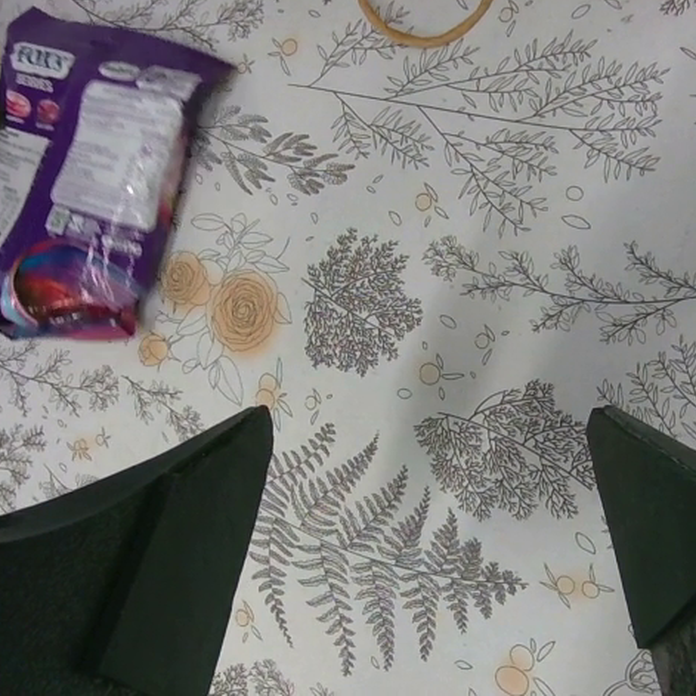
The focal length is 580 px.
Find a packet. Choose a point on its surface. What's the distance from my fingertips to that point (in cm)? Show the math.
Where the fingertips would meet: at (429, 420), depth ≈ 14.9 cm
Packet: at (67, 192), depth ≈ 27.6 cm
Ahead = object depth − fingertip depth = 27.6 − 14.9 = 12.7 cm
Right of the fingertips ≈ -17.6 cm
Down from the fingertips ≈ -9.4 cm
Distance = √(ahead² + right² + down²) = √(12.7² + (-17.6)² + (-9.4)²) = 23.7 cm
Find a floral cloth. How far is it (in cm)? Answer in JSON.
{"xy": [622, 197], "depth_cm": 21.6}
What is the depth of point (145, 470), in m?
0.100
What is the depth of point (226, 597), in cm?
11.9
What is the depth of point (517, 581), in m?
0.221
